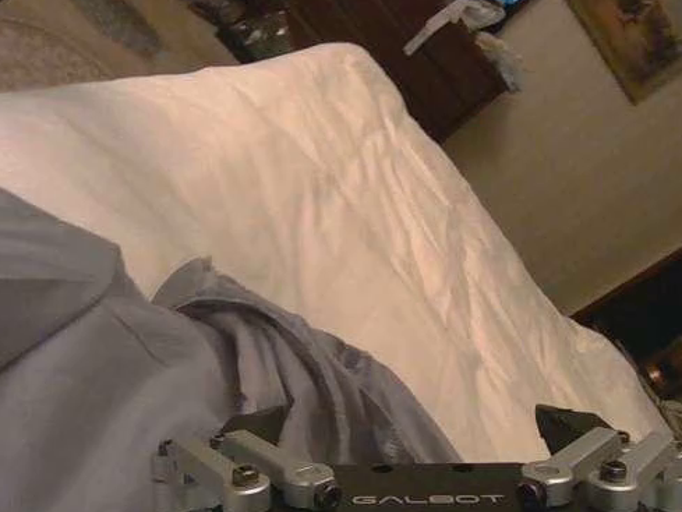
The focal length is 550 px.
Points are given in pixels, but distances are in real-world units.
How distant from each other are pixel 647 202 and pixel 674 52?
0.90 meters

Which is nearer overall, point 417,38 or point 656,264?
point 417,38

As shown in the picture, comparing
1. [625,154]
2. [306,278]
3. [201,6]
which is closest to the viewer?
[306,278]

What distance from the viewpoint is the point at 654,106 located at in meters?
3.19

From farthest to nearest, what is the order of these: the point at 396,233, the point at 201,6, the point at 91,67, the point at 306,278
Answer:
the point at 201,6, the point at 91,67, the point at 396,233, the point at 306,278

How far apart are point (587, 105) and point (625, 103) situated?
219 millimetres

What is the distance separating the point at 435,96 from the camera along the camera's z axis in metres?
2.92

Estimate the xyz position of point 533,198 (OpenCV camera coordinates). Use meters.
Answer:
(1.262, -0.374, 3.541)

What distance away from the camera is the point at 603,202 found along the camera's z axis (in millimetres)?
3464

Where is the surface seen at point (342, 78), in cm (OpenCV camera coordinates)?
(0.5, -36.7, 116.7)

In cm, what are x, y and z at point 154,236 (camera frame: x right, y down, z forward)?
(-12.7, -1.3, 38.8)

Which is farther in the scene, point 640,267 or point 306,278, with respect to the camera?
point 640,267

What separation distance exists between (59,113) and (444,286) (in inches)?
21.47

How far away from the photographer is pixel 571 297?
3.76 metres

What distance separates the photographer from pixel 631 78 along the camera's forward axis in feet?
10.36

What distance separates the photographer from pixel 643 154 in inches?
130.20

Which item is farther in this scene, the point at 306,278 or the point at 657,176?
the point at 657,176

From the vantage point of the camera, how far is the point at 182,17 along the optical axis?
2509 mm

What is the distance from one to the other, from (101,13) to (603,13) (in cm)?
259.1

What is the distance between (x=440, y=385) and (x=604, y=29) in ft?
10.52

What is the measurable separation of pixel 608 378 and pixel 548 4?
2449 mm

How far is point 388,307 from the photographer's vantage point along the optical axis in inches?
23.59

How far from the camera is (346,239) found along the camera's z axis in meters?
0.63
